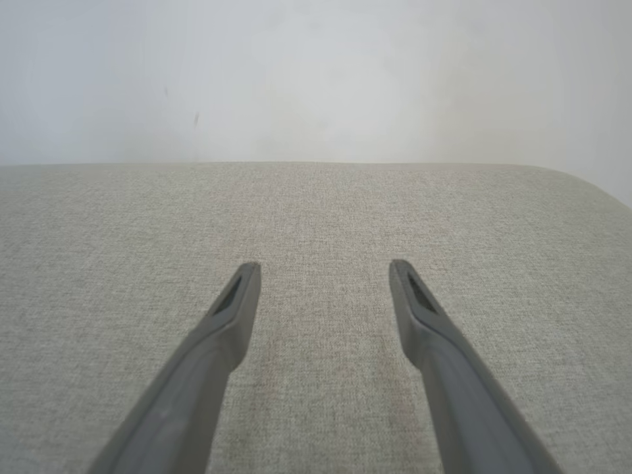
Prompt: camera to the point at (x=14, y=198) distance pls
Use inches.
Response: Roughly 10 in

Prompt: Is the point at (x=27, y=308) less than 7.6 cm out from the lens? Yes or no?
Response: No

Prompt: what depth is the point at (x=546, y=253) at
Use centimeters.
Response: Roughly 20 cm

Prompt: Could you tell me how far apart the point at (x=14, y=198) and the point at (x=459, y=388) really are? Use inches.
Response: Roughly 13 in

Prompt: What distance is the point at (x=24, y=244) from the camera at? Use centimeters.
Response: Roughly 21 cm

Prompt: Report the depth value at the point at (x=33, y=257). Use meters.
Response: Roughly 0.19 m

